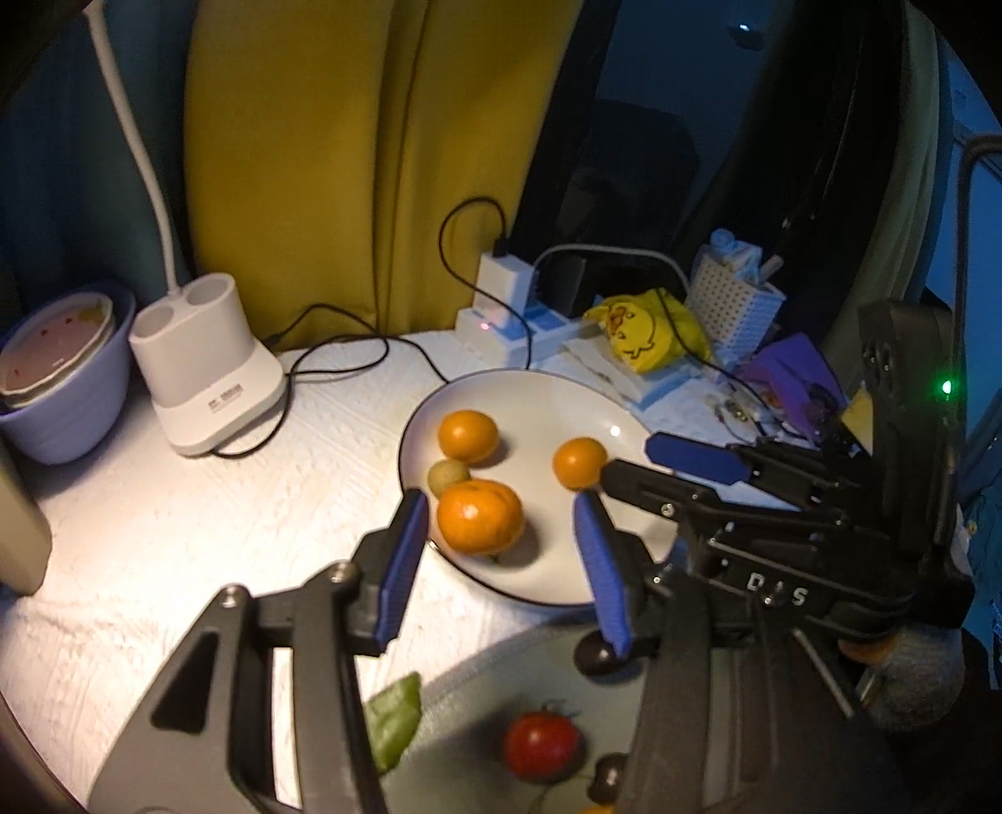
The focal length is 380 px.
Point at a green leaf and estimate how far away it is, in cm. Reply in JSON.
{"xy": [392, 721], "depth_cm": 12.1}
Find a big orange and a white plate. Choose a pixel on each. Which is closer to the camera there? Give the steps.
Big orange: at (480, 517), depth ≈ 17.2 cm
White plate: at (553, 412), depth ≈ 28.7 cm
Depths: 17.2 < 28.7
Answer: big orange
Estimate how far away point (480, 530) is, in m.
0.171
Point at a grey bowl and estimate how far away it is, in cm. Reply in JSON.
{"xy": [476, 677], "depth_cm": 14.7}
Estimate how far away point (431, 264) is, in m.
0.309
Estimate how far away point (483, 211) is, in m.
0.285
